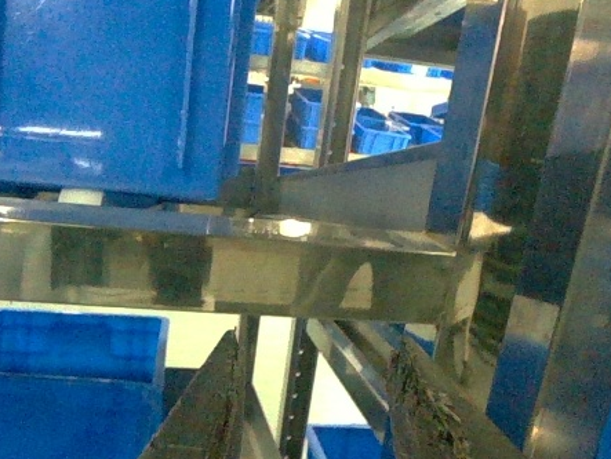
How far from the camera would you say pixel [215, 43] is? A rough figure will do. 293 mm
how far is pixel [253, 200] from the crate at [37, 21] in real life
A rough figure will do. 753 mm
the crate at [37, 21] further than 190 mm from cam yep
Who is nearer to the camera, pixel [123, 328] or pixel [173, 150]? pixel [173, 150]
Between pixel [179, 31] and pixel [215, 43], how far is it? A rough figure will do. 20 mm
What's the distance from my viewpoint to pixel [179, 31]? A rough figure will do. 287 mm
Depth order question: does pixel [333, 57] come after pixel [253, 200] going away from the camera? nope
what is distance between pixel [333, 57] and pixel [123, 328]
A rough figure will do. 627 mm
